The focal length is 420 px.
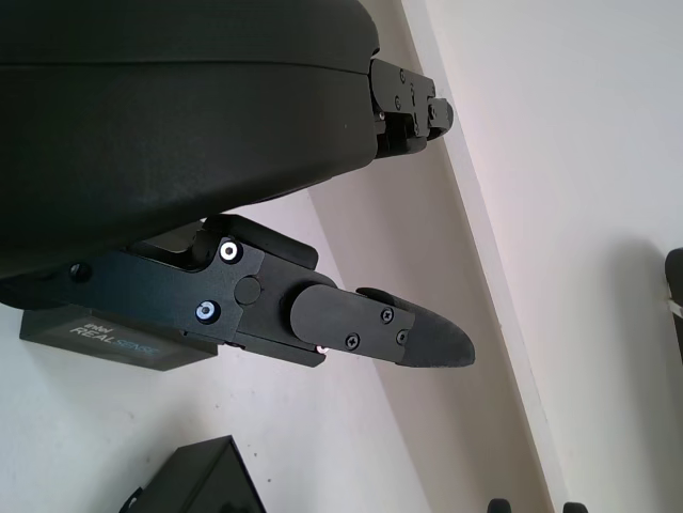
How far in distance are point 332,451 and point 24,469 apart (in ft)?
1.214

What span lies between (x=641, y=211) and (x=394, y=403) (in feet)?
1.882

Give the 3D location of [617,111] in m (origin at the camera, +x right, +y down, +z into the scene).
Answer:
(0.470, -0.242, 0.704)

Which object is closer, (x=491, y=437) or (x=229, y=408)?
(x=229, y=408)

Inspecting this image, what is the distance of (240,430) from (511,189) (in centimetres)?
55.5

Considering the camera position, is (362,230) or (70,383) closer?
(70,383)

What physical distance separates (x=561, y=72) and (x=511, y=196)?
21.0 centimetres

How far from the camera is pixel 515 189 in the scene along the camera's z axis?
2.240 ft

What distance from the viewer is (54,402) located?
0.654ft

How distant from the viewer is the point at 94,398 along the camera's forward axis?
220 mm

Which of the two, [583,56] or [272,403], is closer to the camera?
[272,403]

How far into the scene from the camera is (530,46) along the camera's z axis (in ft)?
2.096

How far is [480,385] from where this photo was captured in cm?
76.2

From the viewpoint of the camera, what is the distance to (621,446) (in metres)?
0.883

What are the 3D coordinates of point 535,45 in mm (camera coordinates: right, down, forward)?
(301, -322, 641)

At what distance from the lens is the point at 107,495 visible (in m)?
0.213

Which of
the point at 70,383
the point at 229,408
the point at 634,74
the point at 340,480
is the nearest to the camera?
the point at 70,383

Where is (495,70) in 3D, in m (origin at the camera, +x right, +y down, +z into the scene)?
(0.236, -0.280, 0.631)

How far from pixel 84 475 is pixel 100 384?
0.044 metres

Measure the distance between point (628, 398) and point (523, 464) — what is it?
25.9 cm

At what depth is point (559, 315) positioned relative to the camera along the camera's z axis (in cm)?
76.3

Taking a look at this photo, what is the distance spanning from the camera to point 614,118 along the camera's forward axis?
705mm

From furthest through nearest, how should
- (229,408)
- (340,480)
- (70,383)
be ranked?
(340,480) > (229,408) > (70,383)
